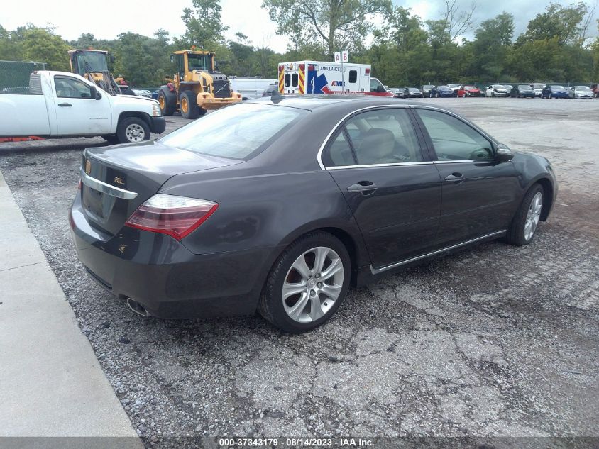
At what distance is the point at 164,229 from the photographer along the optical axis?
101 inches

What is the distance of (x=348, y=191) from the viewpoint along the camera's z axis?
10.5 ft

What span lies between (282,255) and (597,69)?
91.4 metres

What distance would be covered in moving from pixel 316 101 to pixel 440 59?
253 ft

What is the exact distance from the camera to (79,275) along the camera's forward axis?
4048 mm

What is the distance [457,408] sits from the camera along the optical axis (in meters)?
2.53

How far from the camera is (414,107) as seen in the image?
155 inches

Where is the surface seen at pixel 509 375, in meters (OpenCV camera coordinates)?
(1.28, 0.92, 2.83)

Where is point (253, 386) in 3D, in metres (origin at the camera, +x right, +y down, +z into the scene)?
(-0.26, 0.92, 2.65)

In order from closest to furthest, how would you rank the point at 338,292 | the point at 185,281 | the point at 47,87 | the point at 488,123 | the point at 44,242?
1. the point at 185,281
2. the point at 338,292
3. the point at 44,242
4. the point at 47,87
5. the point at 488,123

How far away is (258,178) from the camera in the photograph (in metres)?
2.85

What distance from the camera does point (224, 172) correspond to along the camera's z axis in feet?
9.21

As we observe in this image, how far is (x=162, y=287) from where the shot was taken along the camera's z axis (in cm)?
259

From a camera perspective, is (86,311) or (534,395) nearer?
(534,395)

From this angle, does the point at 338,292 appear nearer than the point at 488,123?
Yes

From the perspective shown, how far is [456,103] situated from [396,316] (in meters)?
35.9

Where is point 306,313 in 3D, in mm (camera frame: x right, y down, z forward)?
(46, 607, 3189)

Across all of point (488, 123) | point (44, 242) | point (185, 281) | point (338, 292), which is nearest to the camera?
point (185, 281)

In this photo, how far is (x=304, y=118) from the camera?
3.30m

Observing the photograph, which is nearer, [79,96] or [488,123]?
[79,96]

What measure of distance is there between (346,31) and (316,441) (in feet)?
178

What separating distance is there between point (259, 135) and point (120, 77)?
90.6 feet

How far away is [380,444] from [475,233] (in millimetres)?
2589
